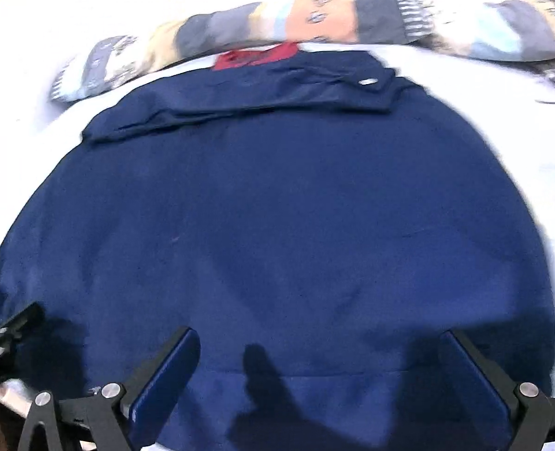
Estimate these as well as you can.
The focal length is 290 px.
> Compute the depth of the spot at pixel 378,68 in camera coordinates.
Approx. 29.3cm.
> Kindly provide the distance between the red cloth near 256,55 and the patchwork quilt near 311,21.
Approx. 19.8cm.
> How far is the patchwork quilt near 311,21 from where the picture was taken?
Approx. 53.6cm.
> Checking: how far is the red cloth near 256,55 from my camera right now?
Approx. 47.6cm.
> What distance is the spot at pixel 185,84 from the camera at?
Approx. 37.4cm.
